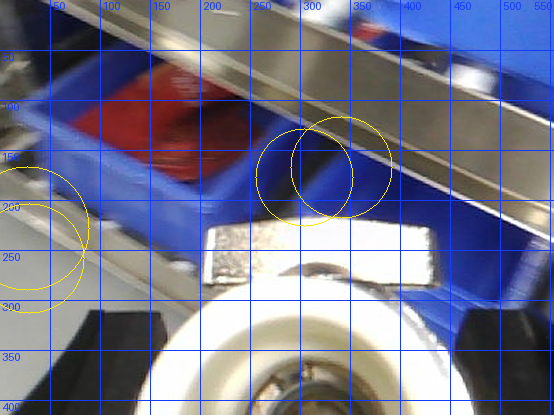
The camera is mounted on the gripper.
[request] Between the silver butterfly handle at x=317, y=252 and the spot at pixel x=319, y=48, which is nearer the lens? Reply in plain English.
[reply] Should be the silver butterfly handle at x=317, y=252.
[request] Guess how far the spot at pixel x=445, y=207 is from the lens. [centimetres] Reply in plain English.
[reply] The spot at pixel x=445, y=207 sits about 110.2 cm away.
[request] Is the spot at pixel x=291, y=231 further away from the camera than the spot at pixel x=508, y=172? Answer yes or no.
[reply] no
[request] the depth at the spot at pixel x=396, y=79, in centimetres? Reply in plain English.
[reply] It's about 50.7 cm away.
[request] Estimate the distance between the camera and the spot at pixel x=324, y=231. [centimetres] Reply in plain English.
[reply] Roughly 11.8 cm.
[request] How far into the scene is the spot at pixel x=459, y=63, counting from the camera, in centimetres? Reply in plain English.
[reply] 52.0 cm.
